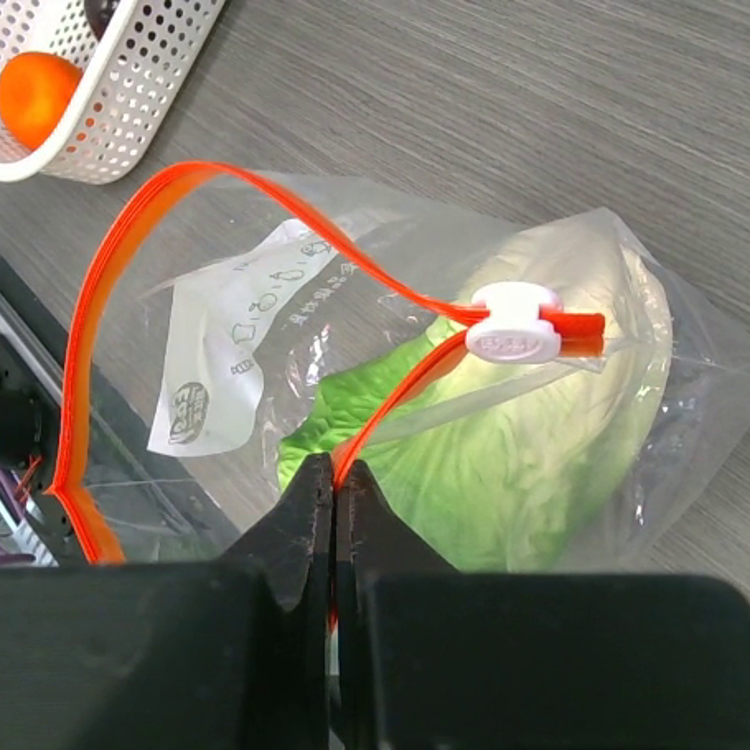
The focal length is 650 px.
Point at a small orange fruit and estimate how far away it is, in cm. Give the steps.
Position in the image: (38, 81)
Edges: (12, 134), (52, 54)
Size in pixels = √((52 − 12)² + (134 − 54)²) = 89 px
Physical size ≈ 6.7 cm
Depth = focal length × physical size ÷ size in pixels = 650 × 6.7 ÷ 89 = 48.9 cm
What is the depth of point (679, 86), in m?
0.319
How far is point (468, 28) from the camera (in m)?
0.376
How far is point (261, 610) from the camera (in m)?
0.041
